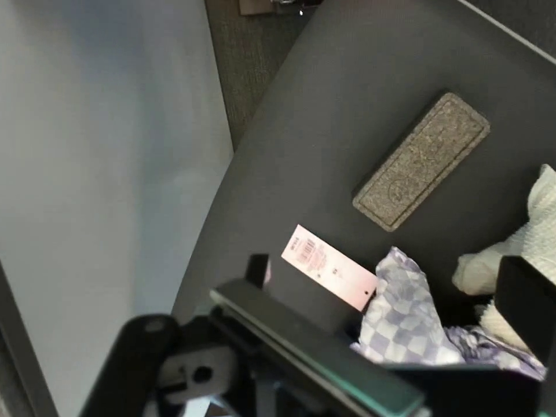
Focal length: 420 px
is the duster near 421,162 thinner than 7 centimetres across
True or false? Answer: true
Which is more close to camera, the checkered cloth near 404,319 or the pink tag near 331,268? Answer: The checkered cloth.
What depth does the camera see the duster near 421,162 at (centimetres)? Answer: Close to 38.5 centimetres.
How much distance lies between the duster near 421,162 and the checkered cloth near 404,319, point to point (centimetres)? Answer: The distance is about 14.2 centimetres.
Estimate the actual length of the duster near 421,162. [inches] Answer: It comes to about 5.3 inches.
